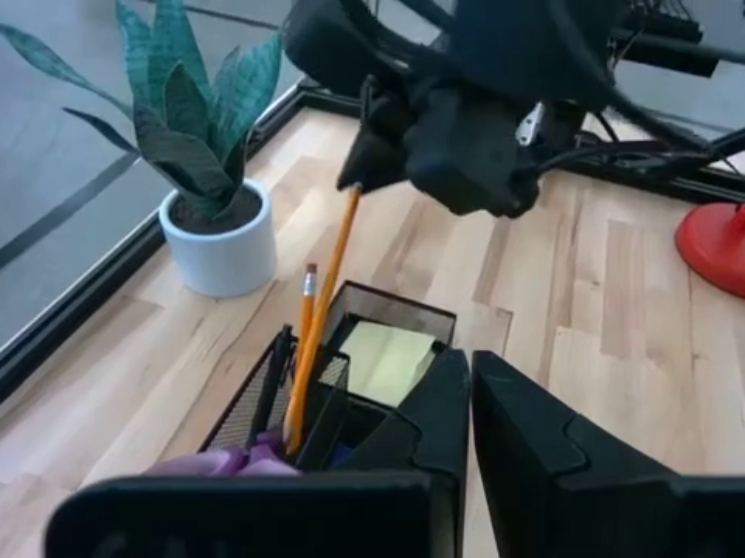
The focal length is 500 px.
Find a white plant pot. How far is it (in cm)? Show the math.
Pixel: (225, 262)
Opposite edges: (171, 249), (272, 232)
Size in pixels = √((272 - 171)² + (249 - 232)²) = 102 px
Real size ≈ 8.7 cm
Depth = focal length · real size / size in pixels = 500 · 8.7 / 102 = 42.6 cm
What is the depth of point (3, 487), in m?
0.338
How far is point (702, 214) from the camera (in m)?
0.595
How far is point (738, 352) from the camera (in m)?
0.487
